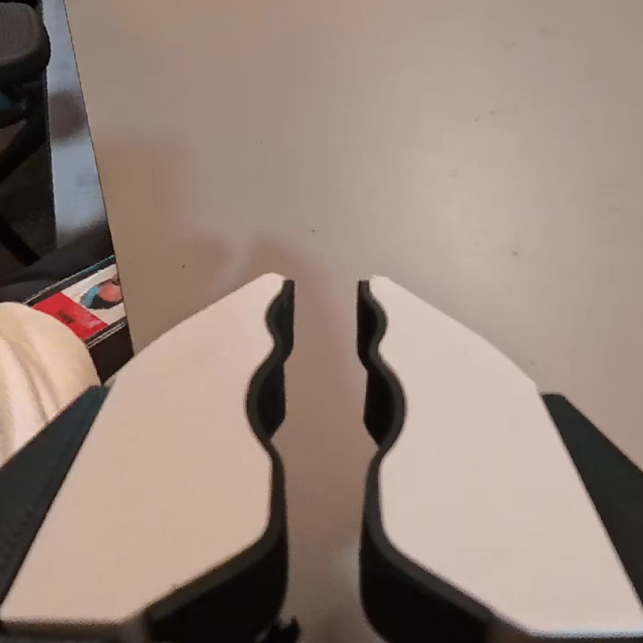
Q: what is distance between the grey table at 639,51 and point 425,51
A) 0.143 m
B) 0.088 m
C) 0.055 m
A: B
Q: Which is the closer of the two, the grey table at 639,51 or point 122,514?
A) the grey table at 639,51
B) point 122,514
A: B
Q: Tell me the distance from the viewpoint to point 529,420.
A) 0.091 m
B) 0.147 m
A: A
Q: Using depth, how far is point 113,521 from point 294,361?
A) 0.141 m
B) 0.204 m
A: A
